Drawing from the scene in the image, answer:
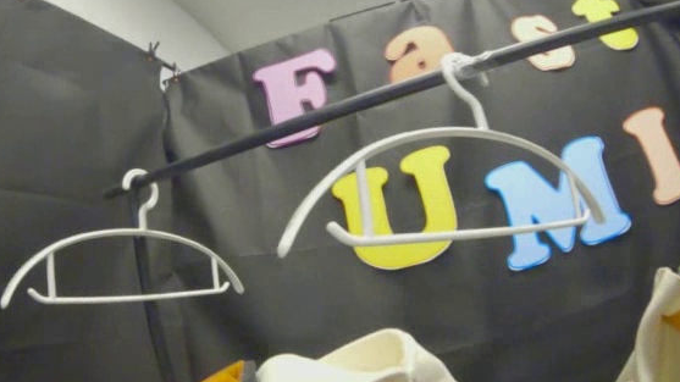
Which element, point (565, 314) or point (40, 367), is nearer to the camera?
point (40, 367)

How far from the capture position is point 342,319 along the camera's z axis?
880 millimetres

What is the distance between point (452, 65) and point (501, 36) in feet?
2.748

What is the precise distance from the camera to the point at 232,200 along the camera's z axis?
41.98 inches

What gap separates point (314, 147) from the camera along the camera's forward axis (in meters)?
1.082

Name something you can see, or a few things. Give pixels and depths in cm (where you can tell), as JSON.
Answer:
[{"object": "bare white hanger", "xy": [442, 189]}, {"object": "black rail", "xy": [429, 84], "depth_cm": 38.2}]

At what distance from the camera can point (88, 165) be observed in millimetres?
885

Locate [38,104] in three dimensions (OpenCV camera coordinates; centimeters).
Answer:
(-77.3, -24.9, 76.8)

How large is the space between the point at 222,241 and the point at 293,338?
354 mm

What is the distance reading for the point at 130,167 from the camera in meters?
1.034

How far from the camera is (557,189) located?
86.5 centimetres

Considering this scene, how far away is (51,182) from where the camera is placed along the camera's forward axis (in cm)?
75.3

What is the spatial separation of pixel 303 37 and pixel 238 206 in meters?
0.697

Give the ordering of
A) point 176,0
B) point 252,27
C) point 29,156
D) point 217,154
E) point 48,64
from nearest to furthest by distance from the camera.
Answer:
point 217,154 < point 29,156 < point 48,64 < point 176,0 < point 252,27

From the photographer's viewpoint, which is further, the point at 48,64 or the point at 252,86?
the point at 252,86

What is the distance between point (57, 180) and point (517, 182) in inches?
44.44

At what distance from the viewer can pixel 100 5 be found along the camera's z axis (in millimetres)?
1365

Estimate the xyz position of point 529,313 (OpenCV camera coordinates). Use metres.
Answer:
(0.447, 0.318, 0.790)
